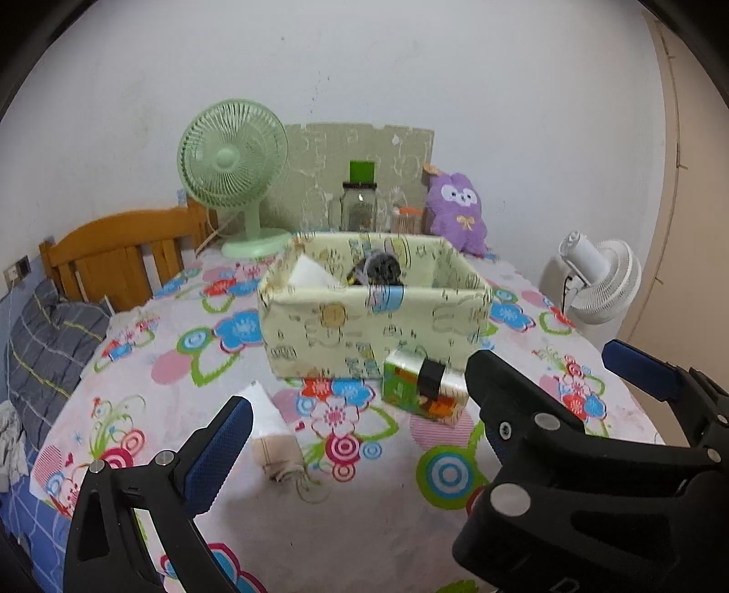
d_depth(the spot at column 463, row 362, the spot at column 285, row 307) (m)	0.047
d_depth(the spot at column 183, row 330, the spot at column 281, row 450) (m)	0.136
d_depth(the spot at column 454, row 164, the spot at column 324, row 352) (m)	0.381
